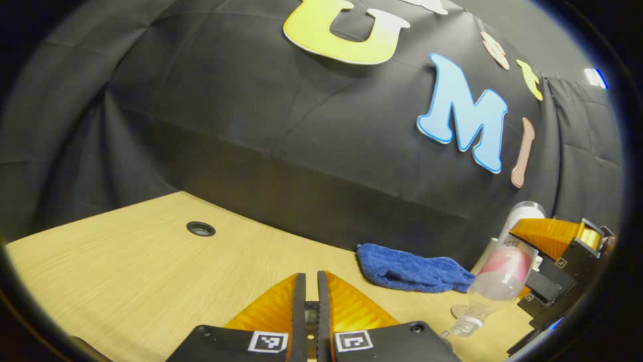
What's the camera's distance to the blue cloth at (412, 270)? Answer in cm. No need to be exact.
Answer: roughly 40 cm
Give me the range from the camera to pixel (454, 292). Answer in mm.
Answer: roughly 379 mm
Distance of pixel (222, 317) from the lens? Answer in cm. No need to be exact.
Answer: roughly 16 cm
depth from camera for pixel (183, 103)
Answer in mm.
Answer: roughly 424 mm
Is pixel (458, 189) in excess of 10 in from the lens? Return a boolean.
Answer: true
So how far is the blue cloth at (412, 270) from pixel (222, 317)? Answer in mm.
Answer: roughly 394 mm
